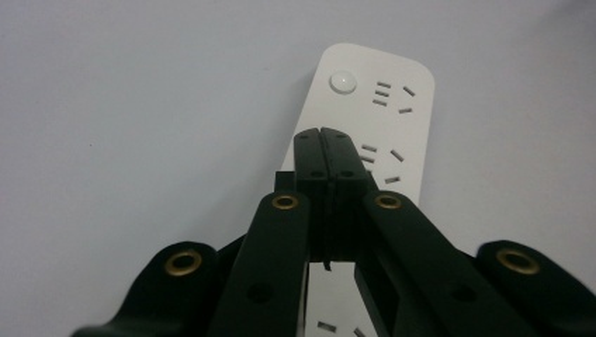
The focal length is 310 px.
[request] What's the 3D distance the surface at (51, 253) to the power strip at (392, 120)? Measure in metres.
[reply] approximately 0.192 m
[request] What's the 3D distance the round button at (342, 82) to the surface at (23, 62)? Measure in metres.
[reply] approximately 0.217 m
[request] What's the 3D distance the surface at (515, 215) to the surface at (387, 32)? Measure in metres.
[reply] approximately 0.154 m
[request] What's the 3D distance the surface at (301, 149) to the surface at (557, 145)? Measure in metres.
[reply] approximately 0.196 m
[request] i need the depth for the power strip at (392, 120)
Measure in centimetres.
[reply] approximately 16.4 cm
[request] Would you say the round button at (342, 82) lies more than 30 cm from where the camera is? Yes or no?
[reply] no
